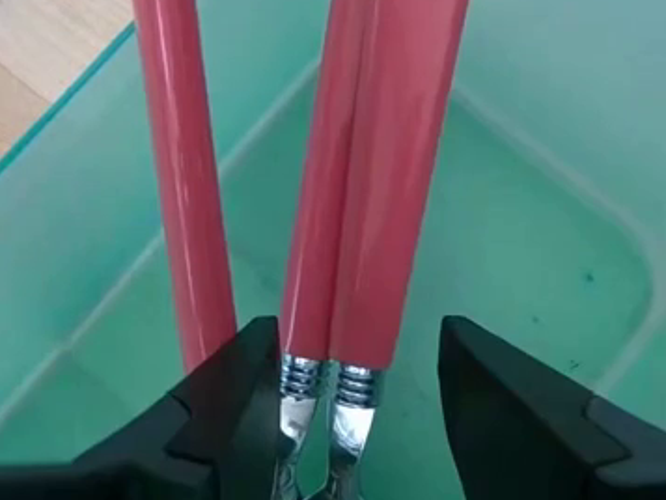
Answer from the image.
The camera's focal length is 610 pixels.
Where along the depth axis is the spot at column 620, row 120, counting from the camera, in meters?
0.167
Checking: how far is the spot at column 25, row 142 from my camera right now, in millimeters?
163
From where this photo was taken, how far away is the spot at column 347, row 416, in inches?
4.2
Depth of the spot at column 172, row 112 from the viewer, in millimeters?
99
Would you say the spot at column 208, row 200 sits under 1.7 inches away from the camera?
nope
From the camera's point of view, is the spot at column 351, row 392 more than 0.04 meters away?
yep
